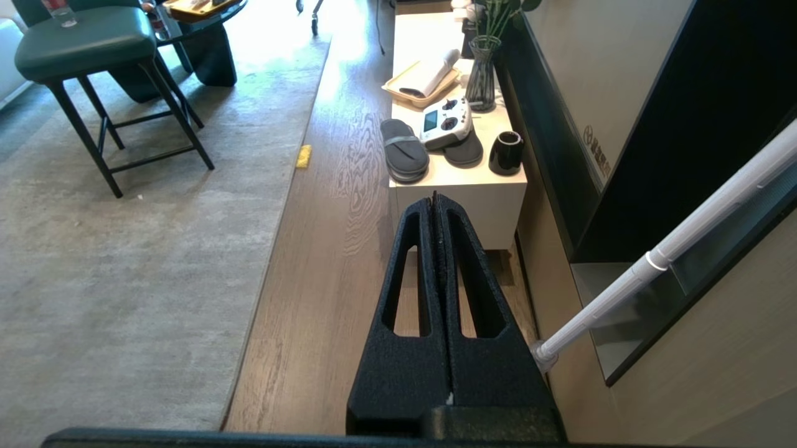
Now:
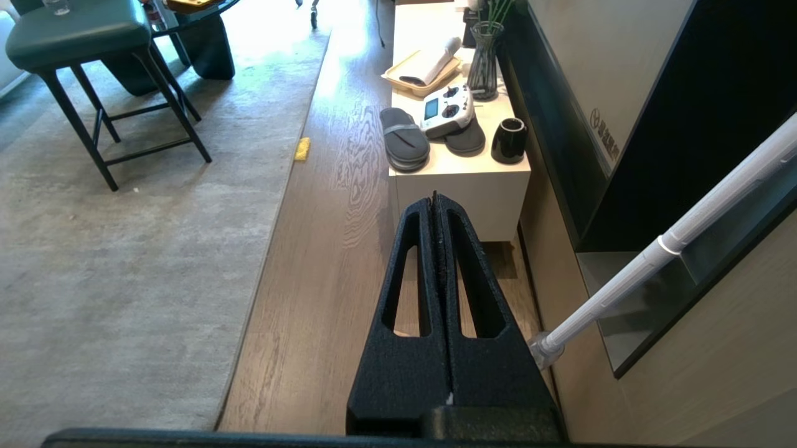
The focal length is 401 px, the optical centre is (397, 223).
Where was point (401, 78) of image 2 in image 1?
[401, 90]
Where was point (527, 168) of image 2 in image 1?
[523, 179]
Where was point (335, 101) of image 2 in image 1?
[336, 108]
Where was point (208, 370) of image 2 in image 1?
[213, 376]
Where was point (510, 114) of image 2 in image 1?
[508, 126]
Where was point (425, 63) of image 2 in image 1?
[425, 74]
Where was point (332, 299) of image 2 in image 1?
[333, 306]
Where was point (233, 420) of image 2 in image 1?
[237, 425]
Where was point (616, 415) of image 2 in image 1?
[608, 421]
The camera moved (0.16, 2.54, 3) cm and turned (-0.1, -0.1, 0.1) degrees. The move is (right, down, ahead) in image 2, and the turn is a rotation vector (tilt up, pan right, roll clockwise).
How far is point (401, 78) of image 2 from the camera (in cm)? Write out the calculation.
In image 1: (401, 90)
Lens distortion: small
Corrected for the turn = (401, 90) rotated by (0.1, 0.1, -0.1) degrees = (401, 89)
Shift in y = 89 − 78 = 11 px
Pixels from centre = 89 − 223 = -134 px
Depth = (focal length × move down − pixels from centre × move ahead) ÷ shift = (401 × 2.54 − (-134) × 3) ÷ 11 = (1018.54 − (-402)) ÷ 11 = 1420.54 ÷ 11 = 129.1 cm
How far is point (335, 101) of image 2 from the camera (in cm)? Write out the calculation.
In image 1: (336, 108)
Lens distortion: small
Corrected for the turn = (336, 108) rotated by (0.1, 0.1, -0.1) degrees = (336, 107)
Shift in y = 107 − 101 = 6 px, too small to triangulate
Depth ≈ 208.0 cm
